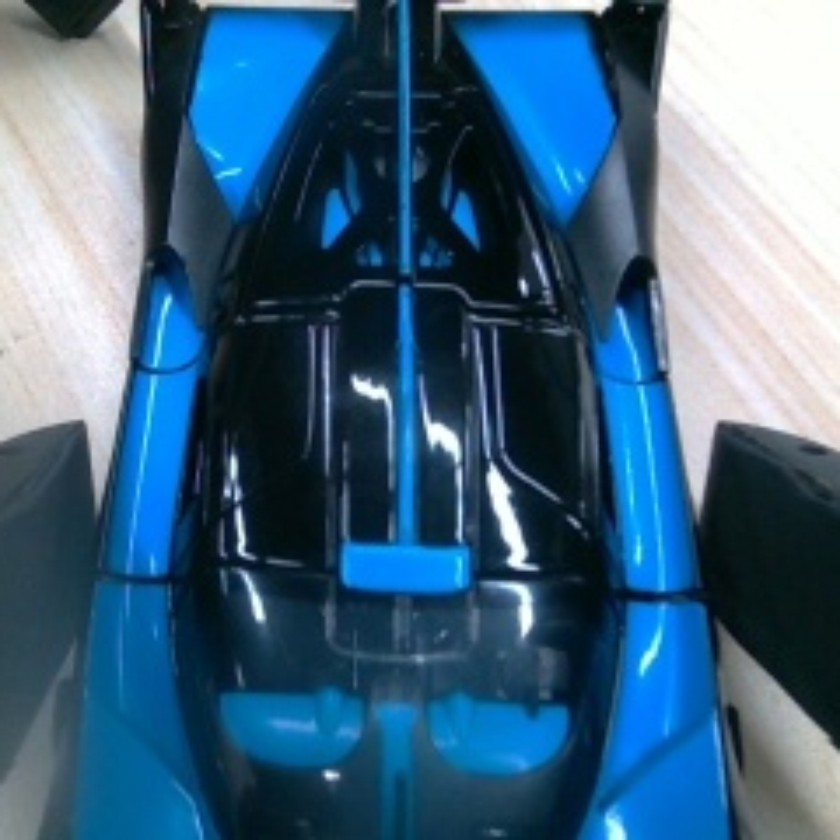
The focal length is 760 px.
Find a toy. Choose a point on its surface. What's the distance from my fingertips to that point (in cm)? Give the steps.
Where the fingertips would meet: at (387, 477), depth ≈ 11.2 cm
Toy: at (369, 726), depth ≈ 6.6 cm
Ahead = object depth - fingertip depth = 6.6 - 11.2 = -4.6 cm
Right of the fingertips ≈ -0.5 cm
Down from the fingertips ≈ 1.8 cm
Straight-line distance = √(ahead² + right² + down²) = √((-4.6)² + (-0.5)² + 1.8²) = 5.0 cm
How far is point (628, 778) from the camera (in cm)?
6.5
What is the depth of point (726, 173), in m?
0.126
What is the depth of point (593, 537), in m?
0.070
